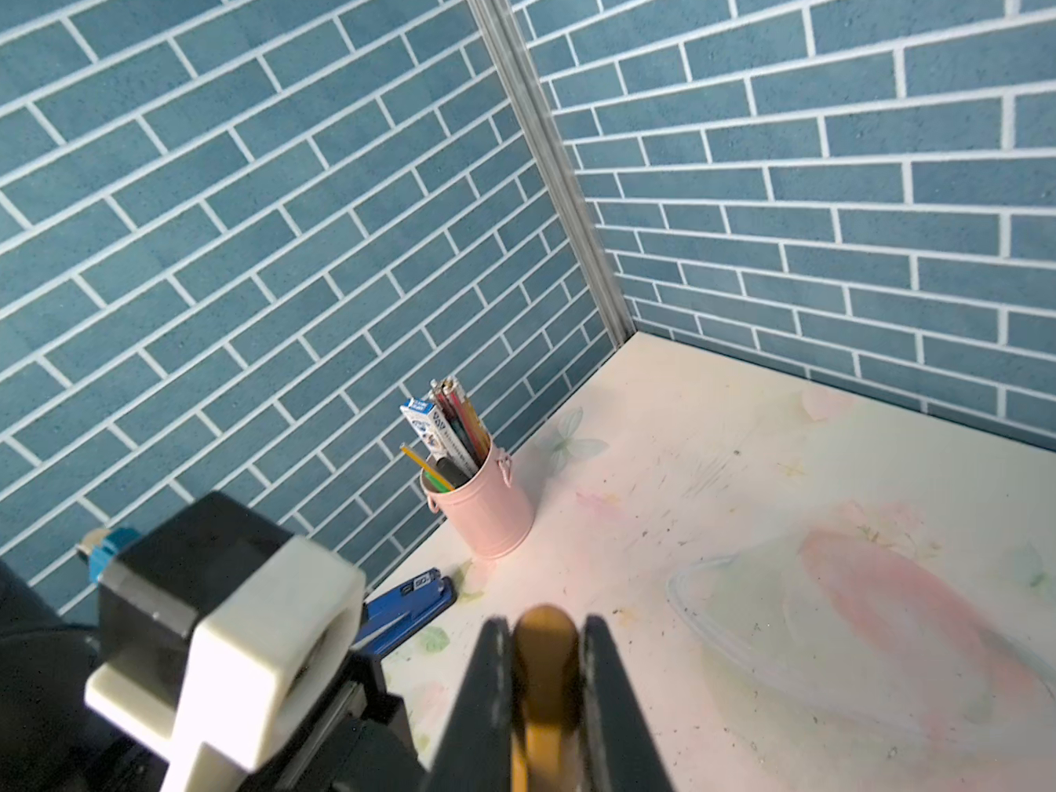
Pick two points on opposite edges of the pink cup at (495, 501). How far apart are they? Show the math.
Actual size: about 8.6 cm
Edge pixels: (451, 522), (521, 489)
Size in pixels = sqrt((521 - 451)^2 + (522 - 489)^2) = 77 px
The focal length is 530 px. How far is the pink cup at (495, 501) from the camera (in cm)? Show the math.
Distance = focal length * actual size / size in pixels = 530 * 8.6 / 77 = 59.2 cm
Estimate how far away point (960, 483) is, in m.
0.464
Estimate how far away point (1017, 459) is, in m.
0.460
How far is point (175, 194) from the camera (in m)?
0.524
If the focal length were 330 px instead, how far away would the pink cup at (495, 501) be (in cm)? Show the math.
Distance = focal length * actual size / size in pixels = 330 * 8.6 / 77 = 36.9 cm
